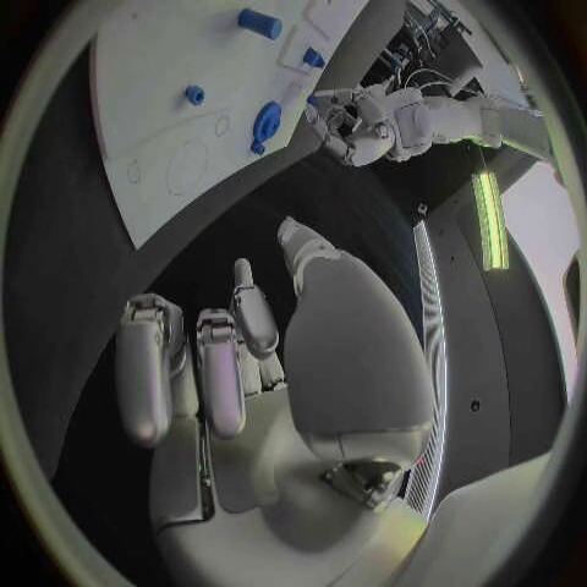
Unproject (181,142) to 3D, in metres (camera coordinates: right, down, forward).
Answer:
(-0.114, -0.128, 0.126)

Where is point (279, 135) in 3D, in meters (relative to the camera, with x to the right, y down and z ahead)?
(-0.020, -0.279, 0.301)

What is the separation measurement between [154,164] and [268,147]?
25.9 cm

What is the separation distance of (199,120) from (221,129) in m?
0.043

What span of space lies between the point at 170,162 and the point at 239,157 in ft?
0.458

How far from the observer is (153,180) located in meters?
0.124

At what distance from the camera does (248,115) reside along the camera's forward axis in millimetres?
182

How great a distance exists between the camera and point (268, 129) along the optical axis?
8.80 inches

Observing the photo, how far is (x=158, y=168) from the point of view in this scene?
0.393ft

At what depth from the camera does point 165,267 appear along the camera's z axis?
252 mm

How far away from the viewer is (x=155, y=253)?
211 mm

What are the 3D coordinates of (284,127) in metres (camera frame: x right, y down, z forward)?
(-0.009, -0.288, 0.292)

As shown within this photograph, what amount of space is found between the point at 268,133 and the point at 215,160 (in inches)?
3.99

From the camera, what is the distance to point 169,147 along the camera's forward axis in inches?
4.56

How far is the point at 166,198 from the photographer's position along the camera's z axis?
0.160m

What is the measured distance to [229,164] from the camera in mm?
232
